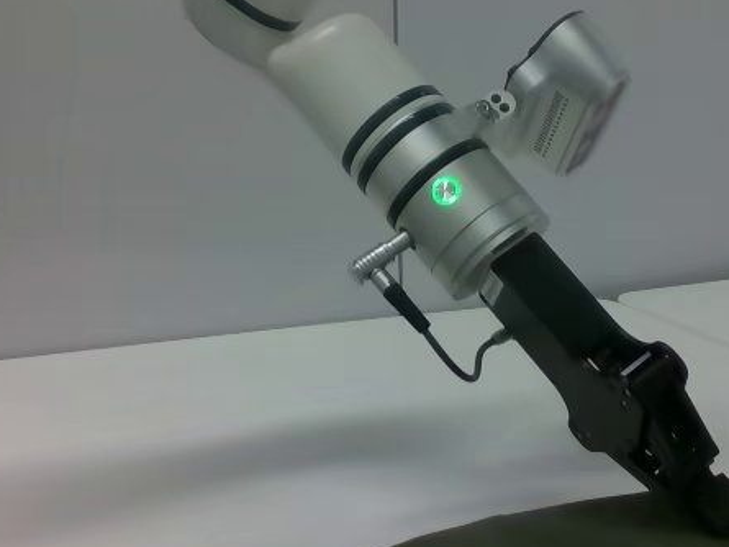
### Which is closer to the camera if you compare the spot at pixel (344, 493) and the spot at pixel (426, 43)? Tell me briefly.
the spot at pixel (344, 493)

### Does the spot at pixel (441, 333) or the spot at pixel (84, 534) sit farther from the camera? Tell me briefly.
The spot at pixel (441, 333), it's more distant.

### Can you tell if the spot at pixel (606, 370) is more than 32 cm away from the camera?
yes

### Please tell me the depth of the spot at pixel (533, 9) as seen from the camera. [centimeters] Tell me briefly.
The spot at pixel (533, 9) sits about 87.9 cm away.

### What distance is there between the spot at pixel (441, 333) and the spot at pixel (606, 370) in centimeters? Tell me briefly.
About 40.2 cm.

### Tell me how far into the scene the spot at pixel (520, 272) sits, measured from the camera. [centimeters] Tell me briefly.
Roughly 44.5 cm from the viewpoint.

